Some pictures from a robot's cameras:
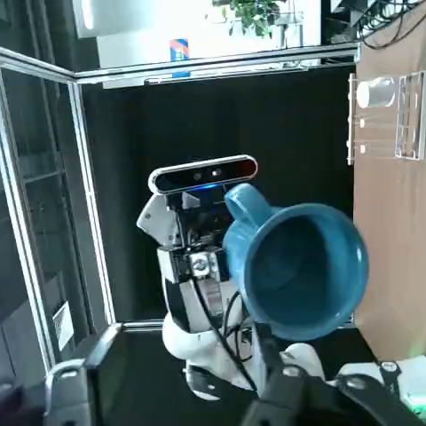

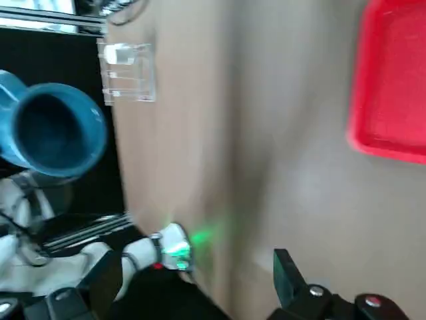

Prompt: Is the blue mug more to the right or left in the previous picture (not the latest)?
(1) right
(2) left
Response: (1) right

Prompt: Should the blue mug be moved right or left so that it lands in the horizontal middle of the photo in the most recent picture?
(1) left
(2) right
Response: (2) right

